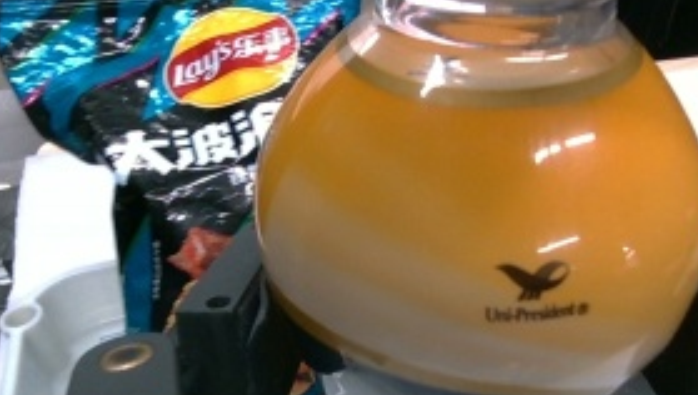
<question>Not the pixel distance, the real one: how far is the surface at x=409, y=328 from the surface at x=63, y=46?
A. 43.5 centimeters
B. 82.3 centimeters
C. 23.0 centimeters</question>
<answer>C</answer>
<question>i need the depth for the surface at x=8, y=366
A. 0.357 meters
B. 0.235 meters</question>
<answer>B</answer>
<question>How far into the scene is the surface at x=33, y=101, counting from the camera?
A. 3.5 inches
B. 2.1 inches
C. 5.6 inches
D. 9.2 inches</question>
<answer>D</answer>
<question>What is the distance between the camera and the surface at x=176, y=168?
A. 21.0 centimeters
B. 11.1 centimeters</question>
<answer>A</answer>
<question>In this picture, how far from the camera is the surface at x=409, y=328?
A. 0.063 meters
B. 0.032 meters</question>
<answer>A</answer>
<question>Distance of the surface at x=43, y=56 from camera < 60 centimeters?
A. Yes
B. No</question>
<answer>A</answer>
